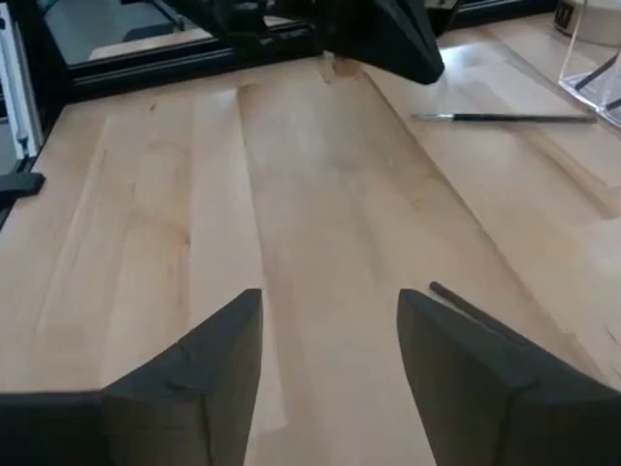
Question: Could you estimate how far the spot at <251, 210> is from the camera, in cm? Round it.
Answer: The depth is 30 centimetres.

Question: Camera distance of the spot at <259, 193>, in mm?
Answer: About 313 millimetres from the camera.

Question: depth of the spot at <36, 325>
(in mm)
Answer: It's roughly 241 millimetres from the lens.

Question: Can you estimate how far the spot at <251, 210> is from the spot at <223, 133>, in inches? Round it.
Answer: My estimate is 5 inches.

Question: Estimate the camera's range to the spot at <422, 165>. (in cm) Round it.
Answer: I'd say 32 centimetres.

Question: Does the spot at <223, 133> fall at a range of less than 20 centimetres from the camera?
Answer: no

